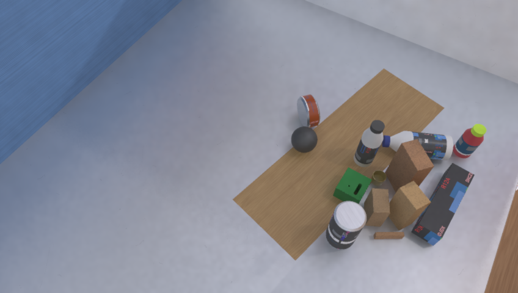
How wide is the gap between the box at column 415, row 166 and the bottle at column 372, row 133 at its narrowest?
39 mm.
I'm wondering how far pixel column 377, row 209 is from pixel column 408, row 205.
65 mm.
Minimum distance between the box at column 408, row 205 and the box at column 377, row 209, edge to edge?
11 mm.
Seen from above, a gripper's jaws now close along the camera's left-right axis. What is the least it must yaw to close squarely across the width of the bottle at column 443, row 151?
83 deg.
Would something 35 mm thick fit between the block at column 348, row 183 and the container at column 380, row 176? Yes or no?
No.
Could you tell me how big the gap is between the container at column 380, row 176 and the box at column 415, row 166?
12 mm.
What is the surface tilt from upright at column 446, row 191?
90 deg.
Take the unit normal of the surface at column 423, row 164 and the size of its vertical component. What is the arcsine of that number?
90 deg.
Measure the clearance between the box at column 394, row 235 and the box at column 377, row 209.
19 mm.
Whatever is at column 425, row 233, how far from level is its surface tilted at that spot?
90 deg.
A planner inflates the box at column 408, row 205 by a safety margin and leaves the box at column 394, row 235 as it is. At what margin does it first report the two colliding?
9 mm.
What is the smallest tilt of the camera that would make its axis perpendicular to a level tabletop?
32 deg.
